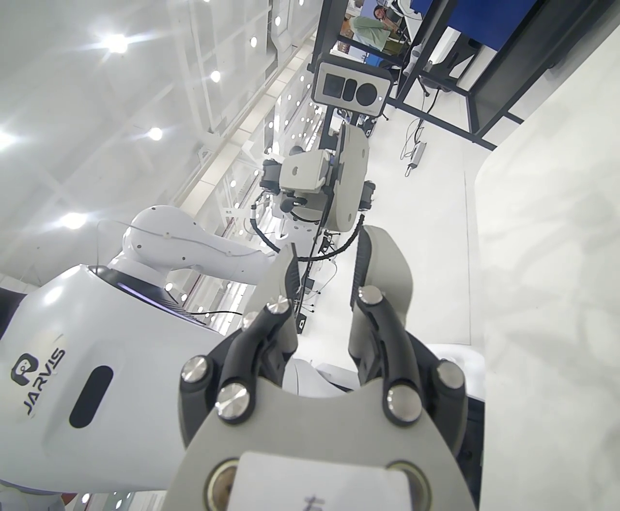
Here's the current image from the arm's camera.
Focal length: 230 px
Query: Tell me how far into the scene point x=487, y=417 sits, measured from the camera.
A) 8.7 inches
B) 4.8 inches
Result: A
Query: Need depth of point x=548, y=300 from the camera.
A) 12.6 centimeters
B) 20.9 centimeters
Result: B
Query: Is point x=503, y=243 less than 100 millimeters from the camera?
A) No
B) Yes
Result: A
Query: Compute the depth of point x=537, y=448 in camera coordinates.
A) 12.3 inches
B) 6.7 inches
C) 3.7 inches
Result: B
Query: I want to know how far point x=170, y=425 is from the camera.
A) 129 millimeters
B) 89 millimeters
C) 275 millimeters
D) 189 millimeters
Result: C
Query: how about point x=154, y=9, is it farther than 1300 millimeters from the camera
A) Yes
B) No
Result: A
